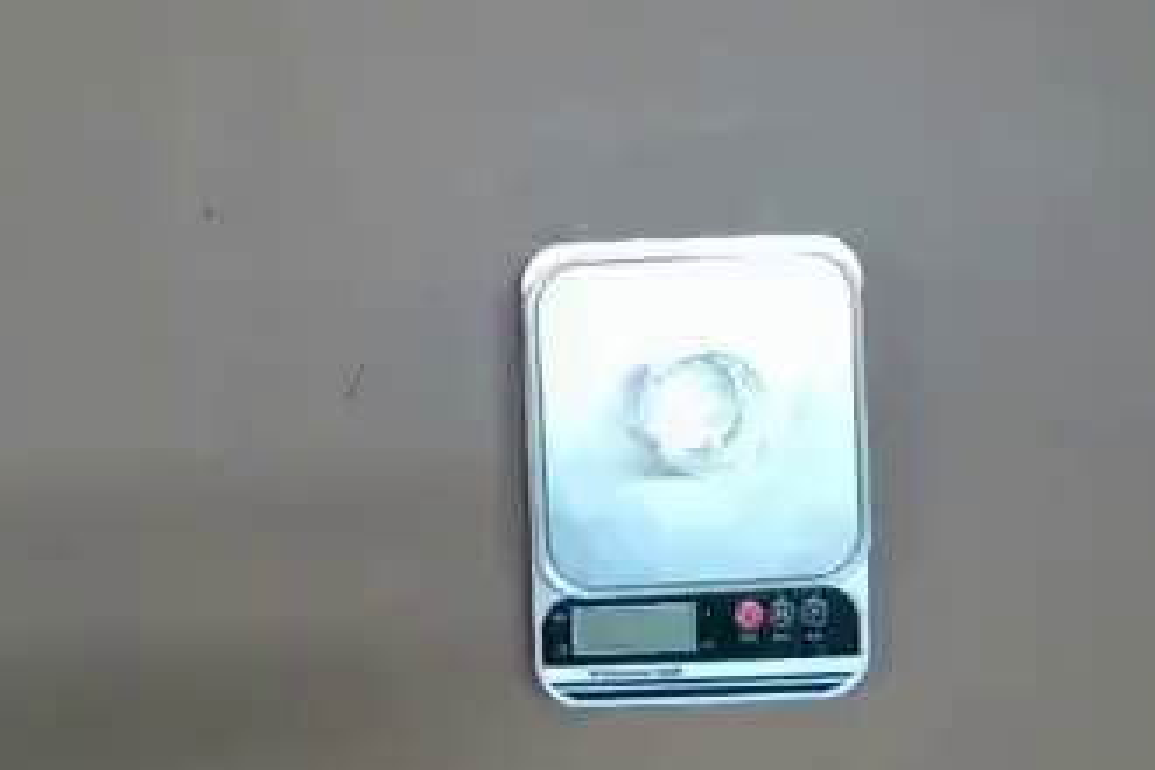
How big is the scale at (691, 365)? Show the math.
Actual size ≈ 20.2 cm
Opposite edges: (690, 238), (705, 700)
Apparent size = sqrt((705 - 690)^2 + (700 - 238)^2) = 462 px
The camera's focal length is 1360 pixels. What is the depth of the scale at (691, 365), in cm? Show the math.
Distance = focal length * actual size / apparent size = 1360 * 20.2 / 462 = 59.5 cm
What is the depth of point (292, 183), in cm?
60.3
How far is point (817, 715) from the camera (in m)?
0.614
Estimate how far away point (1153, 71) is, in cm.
59.8
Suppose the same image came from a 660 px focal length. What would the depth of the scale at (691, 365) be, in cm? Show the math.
Distance = focal length * actual size / apparent size = 660 * 20.2 / 462 = 28.9 cm
